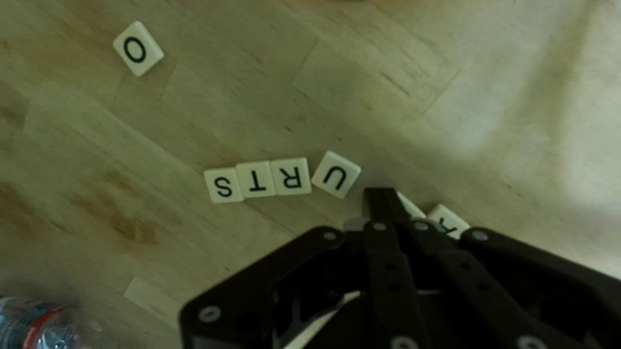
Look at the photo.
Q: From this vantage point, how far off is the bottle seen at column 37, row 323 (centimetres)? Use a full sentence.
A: The distance between the lens and the bottle seen at column 37, row 323 is 21.6 cm.
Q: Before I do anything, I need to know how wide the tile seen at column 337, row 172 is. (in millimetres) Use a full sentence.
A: The span of the tile seen at column 337, row 172 from edge to edge is 19 mm.
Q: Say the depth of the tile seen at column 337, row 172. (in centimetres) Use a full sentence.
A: The tile seen at column 337, row 172 lies at roughly 17.1 cm from the camera.
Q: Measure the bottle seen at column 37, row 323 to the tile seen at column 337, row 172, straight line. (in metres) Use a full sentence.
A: Between the bottle seen at column 37, row 323 and the tile seen at column 337, row 172, the distance is 0.205 m.
